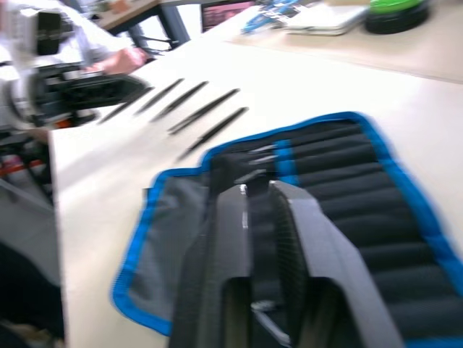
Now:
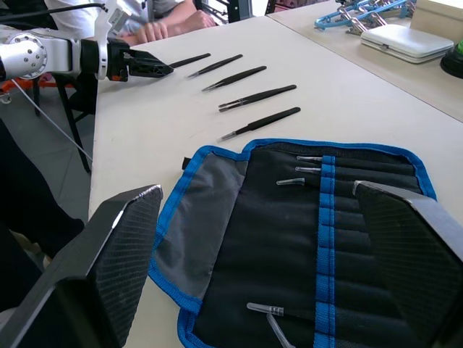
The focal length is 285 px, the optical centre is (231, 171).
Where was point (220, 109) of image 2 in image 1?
[171, 132]
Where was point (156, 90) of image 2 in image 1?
[108, 135]
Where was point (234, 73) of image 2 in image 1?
[177, 96]
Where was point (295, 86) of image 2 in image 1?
[238, 89]
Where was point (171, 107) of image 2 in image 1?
[125, 146]
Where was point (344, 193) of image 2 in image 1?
[306, 169]
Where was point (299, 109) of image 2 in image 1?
[244, 108]
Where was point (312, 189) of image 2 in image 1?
[273, 176]
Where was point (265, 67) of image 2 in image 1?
[207, 82]
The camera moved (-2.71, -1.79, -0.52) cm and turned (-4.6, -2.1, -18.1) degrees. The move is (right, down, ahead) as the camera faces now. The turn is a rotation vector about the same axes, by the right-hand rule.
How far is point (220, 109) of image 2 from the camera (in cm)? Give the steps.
In image 1: (171, 132)
Lens distortion: small
Corrected for the turn = (171, 132) rotated by (4.6, 2.1, 18.1) degrees = (200, 94)
Disparity in x = 200 - 220 = -20 px
Pixels from centre = 200 - 231 = -31 px
Depth = (focal length * move right - pixels from centre * move ahead) / disparity = (285 * (-2.71) - (-31) * (-0.52)) / (-20) = (-772.35 - 16.12) / (-20) = -788.47 / (-20) = 39.4 cm
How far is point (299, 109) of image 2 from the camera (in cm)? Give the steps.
In image 1: (244, 108)
Lens distortion: small
Corrected for the turn = (244, 108) rotated by (4.6, 2.1, 18.1) degrees = (278, 93)
Disparity in x = 278 - 299 = -21 px
Pixels from centre = 278 - 231 = 47 px
Depth = (focal length * move right - pixels from centre * move ahead) / disparity = (285 * (-2.71) - 47 * (-0.52)) / (-21) = (-772.35 - (-24.44)) / (-21) = -747.91 / (-21) = 35.6 cm
